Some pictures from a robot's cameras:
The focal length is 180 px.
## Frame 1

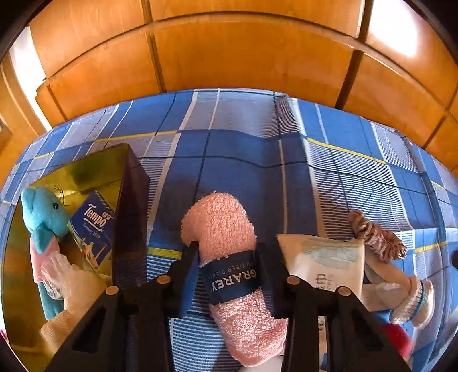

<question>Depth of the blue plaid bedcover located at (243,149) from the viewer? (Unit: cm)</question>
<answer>20.0 cm</answer>
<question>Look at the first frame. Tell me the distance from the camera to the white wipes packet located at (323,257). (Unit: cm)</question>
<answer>11.3 cm</answer>
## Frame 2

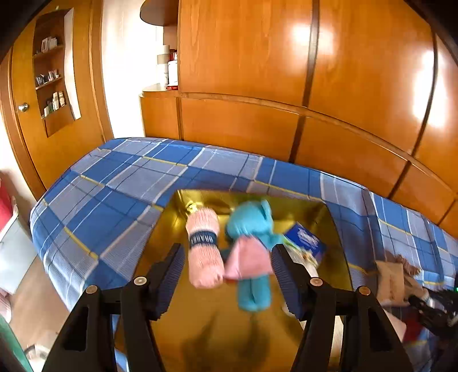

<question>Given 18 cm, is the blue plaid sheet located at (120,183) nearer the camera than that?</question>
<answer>nope</answer>
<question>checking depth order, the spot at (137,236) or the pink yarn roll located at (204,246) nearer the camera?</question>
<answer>the pink yarn roll located at (204,246)</answer>
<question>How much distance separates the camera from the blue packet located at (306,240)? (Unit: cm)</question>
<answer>24.5 cm</answer>
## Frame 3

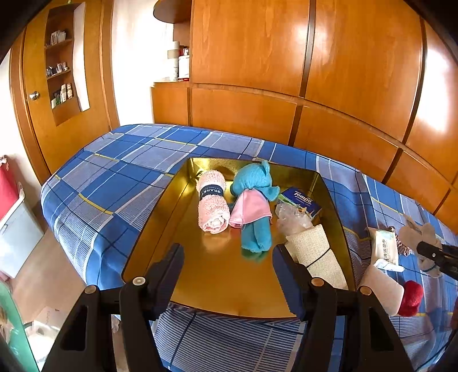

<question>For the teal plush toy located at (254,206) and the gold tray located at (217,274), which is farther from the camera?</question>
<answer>the teal plush toy</answer>
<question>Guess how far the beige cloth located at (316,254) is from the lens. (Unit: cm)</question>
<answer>18.1 cm</answer>
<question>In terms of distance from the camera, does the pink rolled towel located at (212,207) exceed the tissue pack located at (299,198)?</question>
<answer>nope</answer>
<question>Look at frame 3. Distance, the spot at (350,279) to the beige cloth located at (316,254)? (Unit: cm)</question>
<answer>6.0 cm</answer>
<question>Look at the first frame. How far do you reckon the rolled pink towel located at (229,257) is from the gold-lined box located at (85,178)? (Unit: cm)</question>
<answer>19.7 cm</answer>
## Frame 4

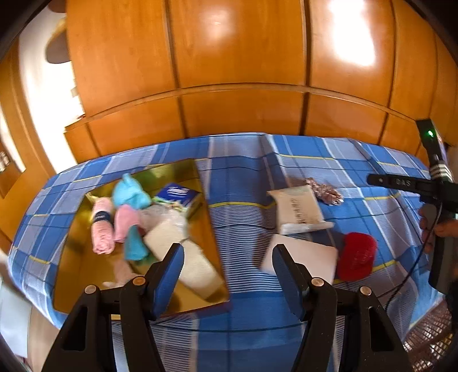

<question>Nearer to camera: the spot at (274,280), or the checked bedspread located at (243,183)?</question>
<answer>the spot at (274,280)</answer>
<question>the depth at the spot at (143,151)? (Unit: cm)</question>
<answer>48.6 cm</answer>
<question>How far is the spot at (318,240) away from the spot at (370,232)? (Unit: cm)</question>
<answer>12.0 cm</answer>
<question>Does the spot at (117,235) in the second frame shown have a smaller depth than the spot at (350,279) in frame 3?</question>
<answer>nope</answer>
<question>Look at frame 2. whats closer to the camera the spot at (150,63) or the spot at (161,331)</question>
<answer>the spot at (161,331)</answer>
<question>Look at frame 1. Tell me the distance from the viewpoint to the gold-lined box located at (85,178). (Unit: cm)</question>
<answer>16.4 cm</answer>
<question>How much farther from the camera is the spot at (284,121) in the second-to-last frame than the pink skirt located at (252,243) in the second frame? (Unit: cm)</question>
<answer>27.1 cm</answer>
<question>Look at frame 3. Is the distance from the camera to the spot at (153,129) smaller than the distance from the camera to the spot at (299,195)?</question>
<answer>nope</answer>
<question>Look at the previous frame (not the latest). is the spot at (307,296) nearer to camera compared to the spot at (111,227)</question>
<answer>yep</answer>
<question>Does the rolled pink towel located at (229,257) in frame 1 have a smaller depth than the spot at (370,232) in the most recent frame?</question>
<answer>yep</answer>
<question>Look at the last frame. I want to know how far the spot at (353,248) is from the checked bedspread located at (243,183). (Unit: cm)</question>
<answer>23.1 cm</answer>
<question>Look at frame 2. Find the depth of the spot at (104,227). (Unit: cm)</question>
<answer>28.1 cm</answer>
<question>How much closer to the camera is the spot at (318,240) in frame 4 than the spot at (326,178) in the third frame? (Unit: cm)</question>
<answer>15.7 cm</answer>
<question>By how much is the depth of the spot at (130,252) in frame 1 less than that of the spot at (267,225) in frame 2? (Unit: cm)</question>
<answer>11.5 cm</answer>
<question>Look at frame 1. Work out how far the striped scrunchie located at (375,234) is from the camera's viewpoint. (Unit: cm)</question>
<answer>11.5 cm</answer>
